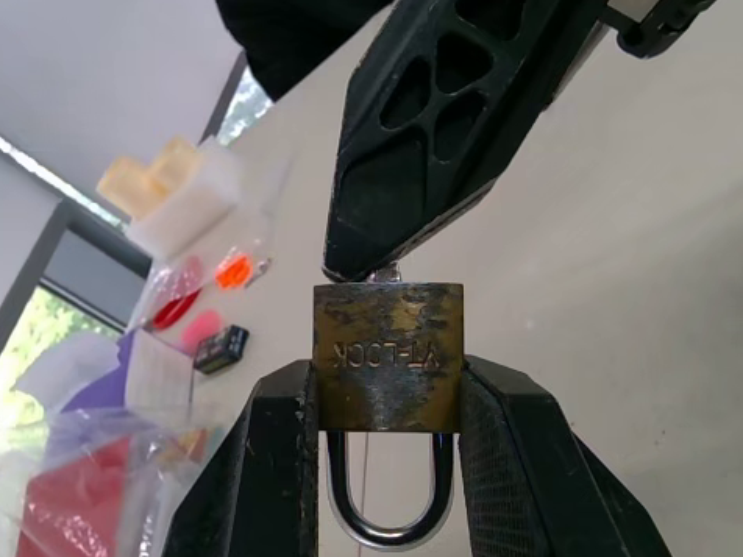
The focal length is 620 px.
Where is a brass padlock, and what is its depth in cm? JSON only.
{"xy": [387, 339], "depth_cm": 9.9}
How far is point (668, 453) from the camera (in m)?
0.198
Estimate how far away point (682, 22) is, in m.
0.106
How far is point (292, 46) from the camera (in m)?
0.834
